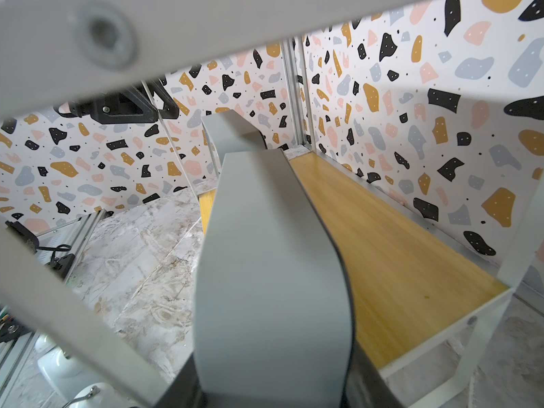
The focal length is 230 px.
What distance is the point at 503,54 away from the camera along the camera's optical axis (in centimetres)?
26.1

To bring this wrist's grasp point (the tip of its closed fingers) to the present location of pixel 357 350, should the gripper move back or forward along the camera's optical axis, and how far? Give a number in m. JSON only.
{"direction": "back", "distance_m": 0.024}

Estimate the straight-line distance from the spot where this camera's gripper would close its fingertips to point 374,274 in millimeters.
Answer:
116

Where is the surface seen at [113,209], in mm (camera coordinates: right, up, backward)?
(-541, -18, -800)

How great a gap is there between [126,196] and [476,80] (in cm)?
92.5

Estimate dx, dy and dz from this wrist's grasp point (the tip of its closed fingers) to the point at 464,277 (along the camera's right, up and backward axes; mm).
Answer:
(137, 0, -67)

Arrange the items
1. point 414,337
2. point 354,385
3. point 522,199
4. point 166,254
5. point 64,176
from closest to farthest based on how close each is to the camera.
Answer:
1. point 354,385
2. point 414,337
3. point 522,199
4. point 166,254
5. point 64,176

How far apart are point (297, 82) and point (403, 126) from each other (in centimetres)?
44.7

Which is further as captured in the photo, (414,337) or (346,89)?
(346,89)

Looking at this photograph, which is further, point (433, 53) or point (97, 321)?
point (433, 53)

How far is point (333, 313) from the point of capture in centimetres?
6.0

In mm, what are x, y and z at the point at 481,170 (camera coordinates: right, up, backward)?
(308, 46, -324)

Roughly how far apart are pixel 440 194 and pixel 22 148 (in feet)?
3.399

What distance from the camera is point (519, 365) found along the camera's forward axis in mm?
239

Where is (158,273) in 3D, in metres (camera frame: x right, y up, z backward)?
(-0.234, -0.135, -0.482)

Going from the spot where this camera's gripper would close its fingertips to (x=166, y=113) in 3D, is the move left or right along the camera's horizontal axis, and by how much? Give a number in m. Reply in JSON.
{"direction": "left", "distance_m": 0.149}

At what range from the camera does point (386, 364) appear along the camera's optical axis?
0.133 meters

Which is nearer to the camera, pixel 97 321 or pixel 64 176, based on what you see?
pixel 97 321

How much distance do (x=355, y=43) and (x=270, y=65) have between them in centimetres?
34.9

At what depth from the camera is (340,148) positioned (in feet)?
2.155

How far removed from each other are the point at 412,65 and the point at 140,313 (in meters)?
0.615

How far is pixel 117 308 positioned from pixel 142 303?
4.9 cm

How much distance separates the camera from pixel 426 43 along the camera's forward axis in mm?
337

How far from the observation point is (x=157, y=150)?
2.496ft

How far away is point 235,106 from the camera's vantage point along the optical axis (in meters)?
0.776

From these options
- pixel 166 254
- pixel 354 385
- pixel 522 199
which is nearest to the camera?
pixel 354 385

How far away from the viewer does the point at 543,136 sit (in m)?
0.251
